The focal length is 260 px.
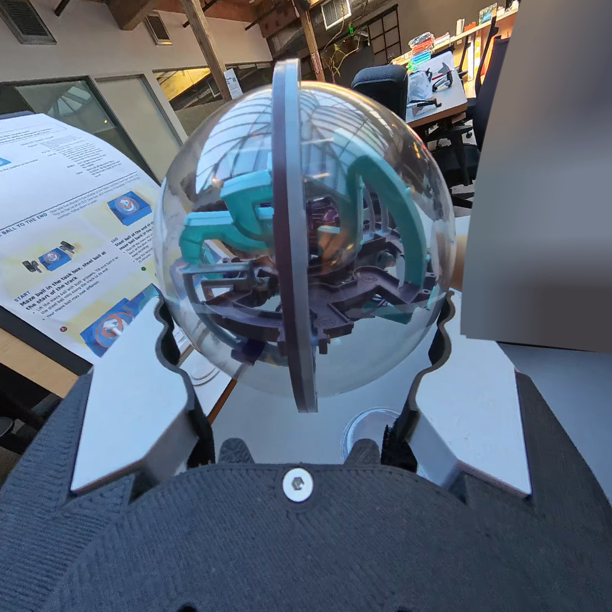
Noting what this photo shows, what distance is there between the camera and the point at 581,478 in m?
0.054

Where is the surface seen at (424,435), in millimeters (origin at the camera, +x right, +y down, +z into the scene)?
(30, 32, 64)

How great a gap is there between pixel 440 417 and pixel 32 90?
510.1 cm

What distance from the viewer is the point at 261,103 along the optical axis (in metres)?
0.097

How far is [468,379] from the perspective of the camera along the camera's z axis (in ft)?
0.250

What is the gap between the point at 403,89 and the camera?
20.2cm

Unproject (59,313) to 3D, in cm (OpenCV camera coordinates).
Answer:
(-31.1, 0.9, 32.4)

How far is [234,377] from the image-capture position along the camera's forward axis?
0.375ft

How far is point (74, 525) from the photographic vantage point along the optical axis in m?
0.048

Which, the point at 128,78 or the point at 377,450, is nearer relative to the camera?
the point at 377,450

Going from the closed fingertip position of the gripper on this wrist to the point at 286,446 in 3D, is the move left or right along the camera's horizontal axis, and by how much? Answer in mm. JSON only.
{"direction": "left", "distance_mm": 28}

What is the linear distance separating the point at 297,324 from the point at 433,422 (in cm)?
4.6

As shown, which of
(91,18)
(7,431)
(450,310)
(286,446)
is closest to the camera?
(450,310)

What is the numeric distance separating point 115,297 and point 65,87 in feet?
16.194

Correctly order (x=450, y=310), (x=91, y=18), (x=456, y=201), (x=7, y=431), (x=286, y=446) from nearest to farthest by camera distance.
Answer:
1. (x=450, y=310)
2. (x=286, y=446)
3. (x=7, y=431)
4. (x=456, y=201)
5. (x=91, y=18)

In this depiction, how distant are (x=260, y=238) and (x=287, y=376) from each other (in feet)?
0.181

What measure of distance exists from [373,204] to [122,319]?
404mm

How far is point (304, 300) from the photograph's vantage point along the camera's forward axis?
0.264 ft

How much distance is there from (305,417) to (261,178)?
376 mm

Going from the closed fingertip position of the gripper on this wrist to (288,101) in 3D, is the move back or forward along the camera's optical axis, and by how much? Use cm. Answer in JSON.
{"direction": "back", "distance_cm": 7.1}

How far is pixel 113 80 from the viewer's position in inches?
148.96

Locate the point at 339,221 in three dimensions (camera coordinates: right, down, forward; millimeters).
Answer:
(12, -30, 91)

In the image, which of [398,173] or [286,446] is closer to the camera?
[398,173]

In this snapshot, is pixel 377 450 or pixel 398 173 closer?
pixel 377 450

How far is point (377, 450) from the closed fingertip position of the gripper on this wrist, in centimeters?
10.6

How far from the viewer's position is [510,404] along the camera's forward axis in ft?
0.227

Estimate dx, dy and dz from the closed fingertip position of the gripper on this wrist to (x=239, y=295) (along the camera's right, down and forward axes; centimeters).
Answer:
(-2.5, 1.0, -5.5)
